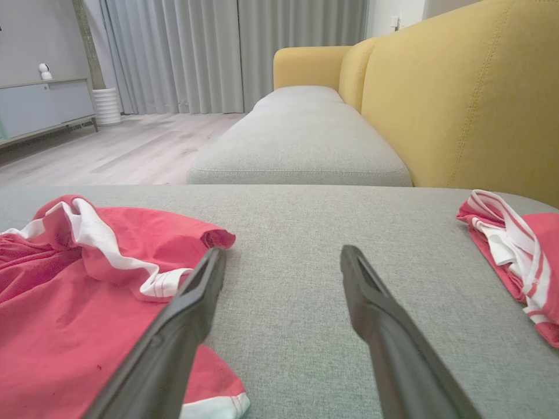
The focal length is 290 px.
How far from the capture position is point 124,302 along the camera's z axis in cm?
20.8

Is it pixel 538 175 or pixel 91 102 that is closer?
pixel 538 175

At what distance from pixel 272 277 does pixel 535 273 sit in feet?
0.694

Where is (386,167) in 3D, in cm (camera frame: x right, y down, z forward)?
(25.3, -9.9, 68.6)

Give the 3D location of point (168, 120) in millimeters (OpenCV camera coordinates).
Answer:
(-1309, -1044, 3461)

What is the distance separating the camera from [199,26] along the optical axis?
350.8cm

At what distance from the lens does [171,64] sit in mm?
3685

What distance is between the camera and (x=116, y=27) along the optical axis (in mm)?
3527

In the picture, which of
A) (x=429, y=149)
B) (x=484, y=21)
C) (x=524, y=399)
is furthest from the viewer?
(x=429, y=149)

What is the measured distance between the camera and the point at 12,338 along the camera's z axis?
18.8 centimetres

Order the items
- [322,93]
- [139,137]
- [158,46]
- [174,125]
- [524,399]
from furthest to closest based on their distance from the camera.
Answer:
1. [158,46]
2. [174,125]
3. [139,137]
4. [322,93]
5. [524,399]

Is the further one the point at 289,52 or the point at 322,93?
the point at 289,52

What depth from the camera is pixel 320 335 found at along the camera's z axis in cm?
20.3

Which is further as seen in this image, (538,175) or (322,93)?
(322,93)

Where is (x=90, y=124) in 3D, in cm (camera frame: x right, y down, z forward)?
(-209.3, -93.7, 321.0)

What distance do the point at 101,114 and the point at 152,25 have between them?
4.171ft

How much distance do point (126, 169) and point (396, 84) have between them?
5.224 feet

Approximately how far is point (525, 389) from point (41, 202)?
59.7cm

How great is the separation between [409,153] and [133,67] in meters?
4.020

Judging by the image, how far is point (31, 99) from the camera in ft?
7.223

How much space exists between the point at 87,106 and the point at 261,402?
11.334ft

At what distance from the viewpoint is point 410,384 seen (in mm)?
58

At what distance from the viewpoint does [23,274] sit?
22.1 cm
